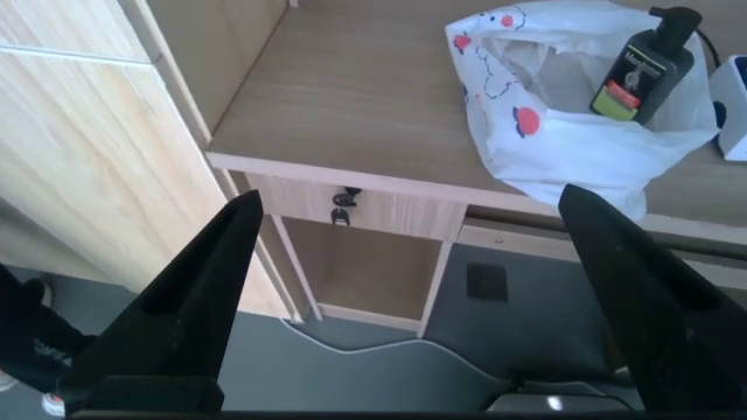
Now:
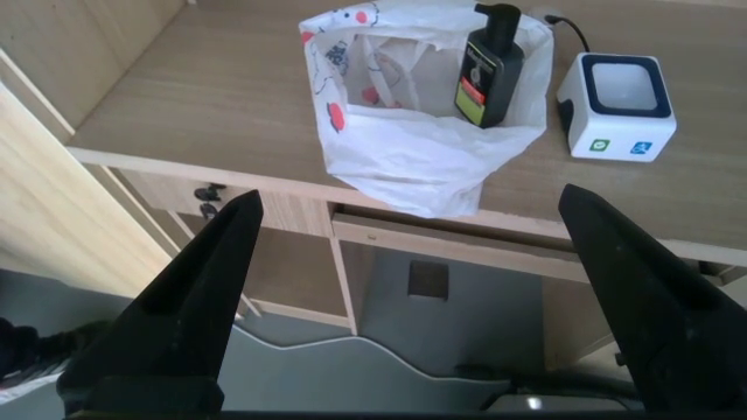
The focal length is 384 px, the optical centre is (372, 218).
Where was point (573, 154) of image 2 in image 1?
[727, 157]
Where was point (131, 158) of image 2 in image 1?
[275, 163]
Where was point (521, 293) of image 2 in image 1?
[579, 294]
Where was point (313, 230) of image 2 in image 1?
[436, 234]
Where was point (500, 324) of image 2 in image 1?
[561, 325]
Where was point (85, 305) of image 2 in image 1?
hidden
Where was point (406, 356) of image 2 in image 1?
[472, 359]
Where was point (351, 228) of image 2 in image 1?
[480, 231]
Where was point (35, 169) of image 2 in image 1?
[155, 175]
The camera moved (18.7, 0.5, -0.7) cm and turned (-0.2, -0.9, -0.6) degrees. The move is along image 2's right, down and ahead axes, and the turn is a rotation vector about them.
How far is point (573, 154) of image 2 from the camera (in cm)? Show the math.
In image 1: (727, 157)
Lens distortion: small
Without the rotation = (727, 157) rotated by (0.2, 0.9, 0.6) degrees = (739, 159)
Parallax in x = 739 - 573 = 166 px
Pixels from centre = 739 - 372 = 367 px
Depth = (focal length * move right - pixels from centre * move ahead) / parallax = (384 * 18.7 - 367 * (-0.7)) / 166 = (7180.8 - (-256.9)) / 166 = 7437.7 / 166 = 44.8 cm
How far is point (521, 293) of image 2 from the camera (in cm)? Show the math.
In image 1: (579, 294)
Lens distortion: small
Without the rotation = (579, 294) rotated by (0.2, 0.9, 0.6) degrees = (586, 295)
Parallax in x = 586 - 521 = 65 px
Pixels from centre = 586 - 372 = 214 px
Depth = (focal length * move right - pixels from centre * move ahead) / parallax = (384 * 18.7 - 214 * (-0.7)) / 65 = (7180.8 - (-149.8)) / 65 = 7330.6 / 65 = 112.8 cm
